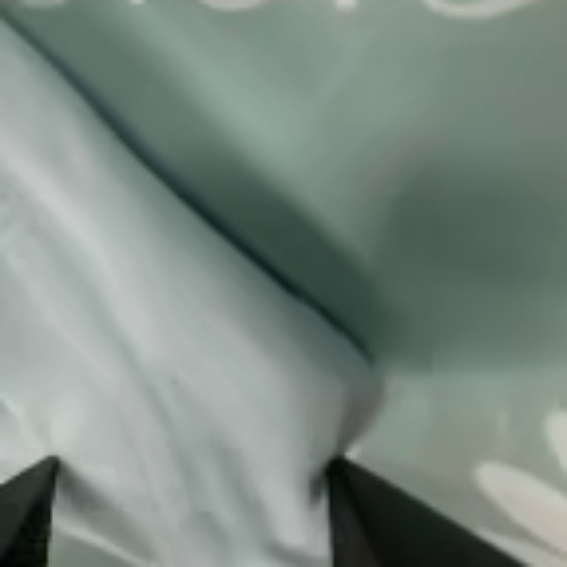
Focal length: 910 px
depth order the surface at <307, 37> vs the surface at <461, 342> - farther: the surface at <461, 342>
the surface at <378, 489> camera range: 17.4cm
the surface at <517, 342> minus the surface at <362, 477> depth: -3.4cm
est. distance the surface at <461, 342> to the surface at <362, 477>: 4.3cm
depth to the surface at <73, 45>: 15.2cm
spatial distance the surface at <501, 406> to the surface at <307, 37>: 7.0cm
